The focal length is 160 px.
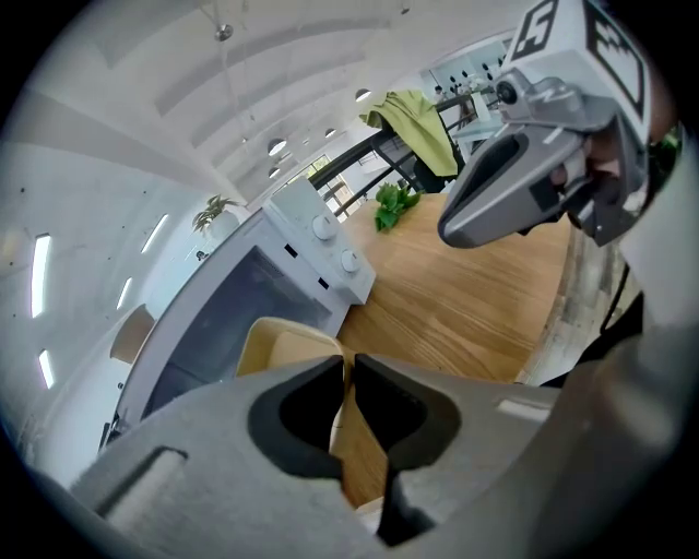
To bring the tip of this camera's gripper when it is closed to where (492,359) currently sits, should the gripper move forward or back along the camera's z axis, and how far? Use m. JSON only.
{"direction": "forward", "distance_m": 0.035}

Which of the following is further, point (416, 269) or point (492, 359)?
point (416, 269)

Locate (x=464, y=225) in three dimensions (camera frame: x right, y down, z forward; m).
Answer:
(0.072, -0.030, 0.088)

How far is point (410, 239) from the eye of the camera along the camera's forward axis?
1.283 ft

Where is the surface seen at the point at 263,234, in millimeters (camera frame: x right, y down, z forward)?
(-119, -56, 212)

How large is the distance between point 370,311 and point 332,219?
0.18m

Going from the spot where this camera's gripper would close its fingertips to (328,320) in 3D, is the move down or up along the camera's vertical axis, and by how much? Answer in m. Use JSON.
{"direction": "down", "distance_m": 0.031}

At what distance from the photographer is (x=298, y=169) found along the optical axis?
196.86 inches

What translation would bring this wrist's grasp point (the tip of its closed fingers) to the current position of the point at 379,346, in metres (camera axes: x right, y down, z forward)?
(0.042, 0.065, 0.143)

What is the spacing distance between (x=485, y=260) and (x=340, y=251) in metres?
0.25

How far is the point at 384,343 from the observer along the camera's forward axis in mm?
252

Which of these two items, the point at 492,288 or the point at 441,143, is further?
the point at 441,143

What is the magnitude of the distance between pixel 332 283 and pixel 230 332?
335 millimetres

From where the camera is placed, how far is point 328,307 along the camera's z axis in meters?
0.29

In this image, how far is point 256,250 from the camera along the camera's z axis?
20.9cm

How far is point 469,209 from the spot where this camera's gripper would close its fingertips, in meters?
0.12

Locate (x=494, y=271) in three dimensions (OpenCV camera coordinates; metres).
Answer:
(0.227, -0.005, 0.209)

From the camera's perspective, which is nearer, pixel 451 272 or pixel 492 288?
pixel 492 288

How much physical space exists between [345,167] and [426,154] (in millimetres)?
444

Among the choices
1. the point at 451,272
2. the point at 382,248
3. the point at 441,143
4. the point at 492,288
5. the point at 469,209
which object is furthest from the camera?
the point at 441,143

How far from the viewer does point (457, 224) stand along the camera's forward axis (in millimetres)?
92

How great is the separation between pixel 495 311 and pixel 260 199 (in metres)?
6.59

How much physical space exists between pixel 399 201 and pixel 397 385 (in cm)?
50.4

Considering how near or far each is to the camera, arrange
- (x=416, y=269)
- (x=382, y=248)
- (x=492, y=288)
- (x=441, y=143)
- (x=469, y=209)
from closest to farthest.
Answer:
(x=469, y=209) → (x=492, y=288) → (x=416, y=269) → (x=382, y=248) → (x=441, y=143)

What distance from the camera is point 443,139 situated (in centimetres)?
65.9

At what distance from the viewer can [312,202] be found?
0.24 meters

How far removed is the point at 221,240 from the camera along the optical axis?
0.787ft
